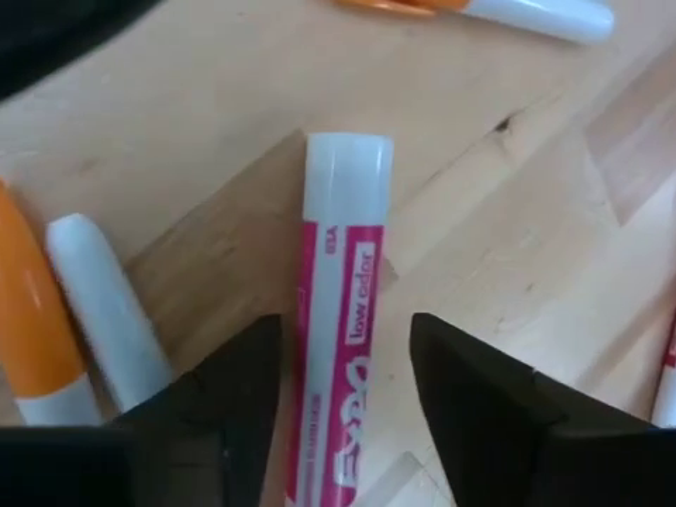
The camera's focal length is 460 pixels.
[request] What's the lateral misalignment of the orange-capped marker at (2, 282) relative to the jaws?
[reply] Left 5.9 cm
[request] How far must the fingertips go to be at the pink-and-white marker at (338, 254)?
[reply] Roughly 3.3 cm
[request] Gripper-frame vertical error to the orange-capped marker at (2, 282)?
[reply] Up 2.7 cm
